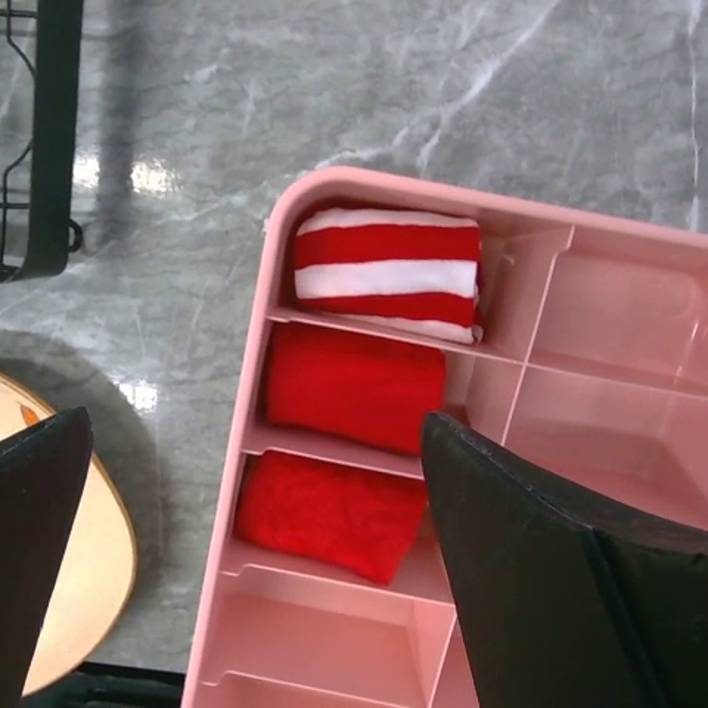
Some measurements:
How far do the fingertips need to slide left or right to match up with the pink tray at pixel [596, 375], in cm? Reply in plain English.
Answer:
The left/right displacement of the pink tray at pixel [596, 375] relative to the tool tip is 15.3 centimeters right.
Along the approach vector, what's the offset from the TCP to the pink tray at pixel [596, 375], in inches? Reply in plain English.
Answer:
For the fingertips to be even with the pink tray at pixel [596, 375], the arm must advance 3.2 inches.
